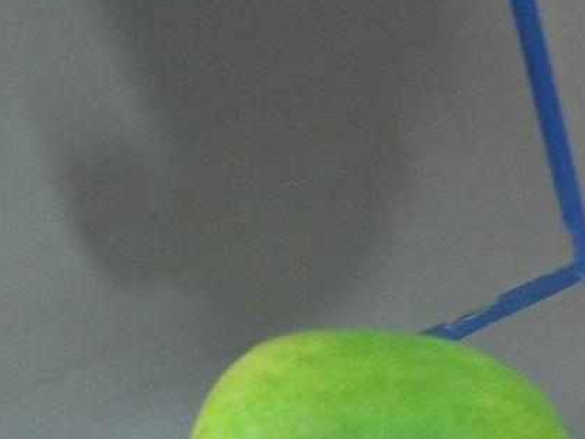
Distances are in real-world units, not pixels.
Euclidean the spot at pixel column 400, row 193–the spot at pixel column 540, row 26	8.1 cm.
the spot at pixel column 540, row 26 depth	24.5 cm.
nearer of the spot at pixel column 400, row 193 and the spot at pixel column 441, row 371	The spot at pixel column 441, row 371.
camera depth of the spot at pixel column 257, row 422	14.2 cm.
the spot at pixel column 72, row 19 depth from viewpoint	21.8 cm.
